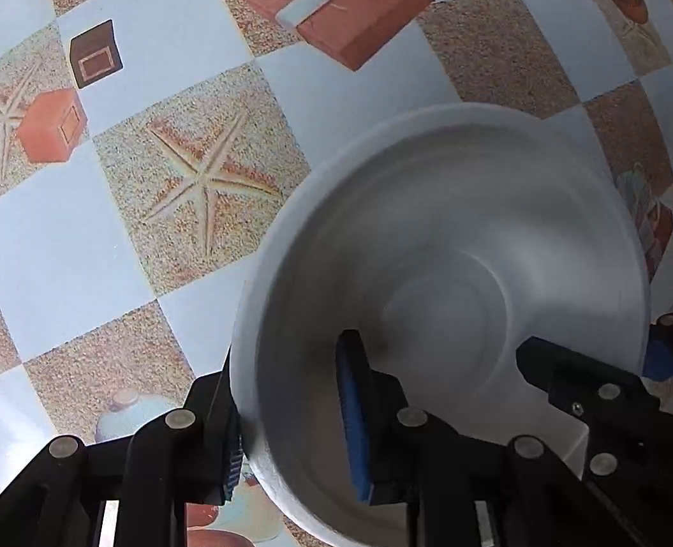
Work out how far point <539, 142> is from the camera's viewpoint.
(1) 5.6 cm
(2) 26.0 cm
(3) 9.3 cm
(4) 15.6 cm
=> 3
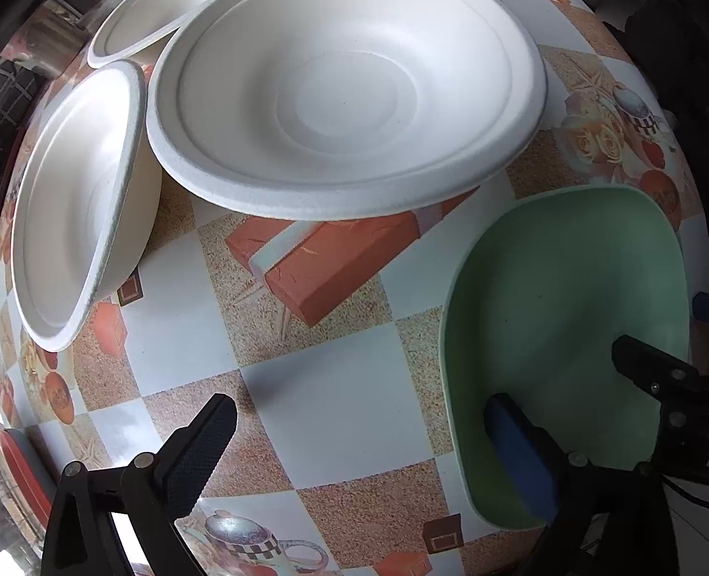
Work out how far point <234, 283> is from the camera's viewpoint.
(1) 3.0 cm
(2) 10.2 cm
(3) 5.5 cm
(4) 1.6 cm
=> 2
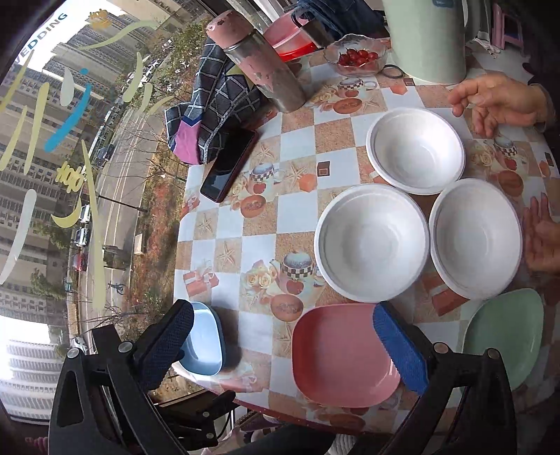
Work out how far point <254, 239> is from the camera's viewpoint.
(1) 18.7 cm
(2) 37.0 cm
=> 2
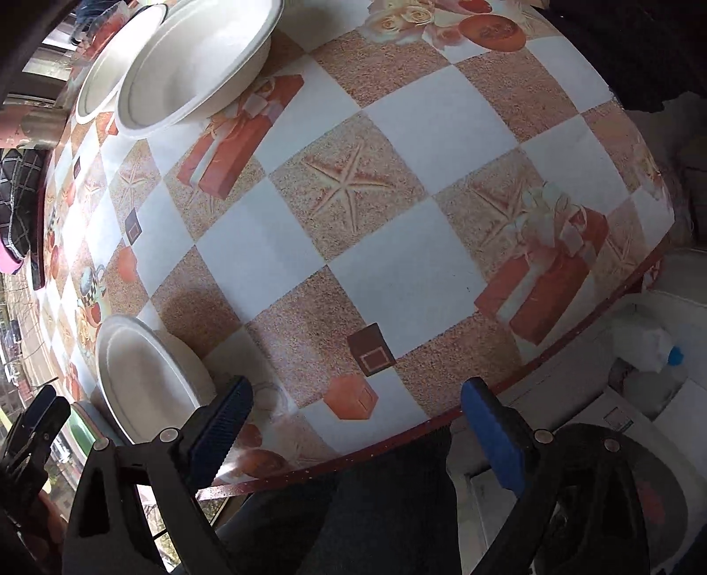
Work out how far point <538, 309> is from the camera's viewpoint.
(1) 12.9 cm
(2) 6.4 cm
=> 1
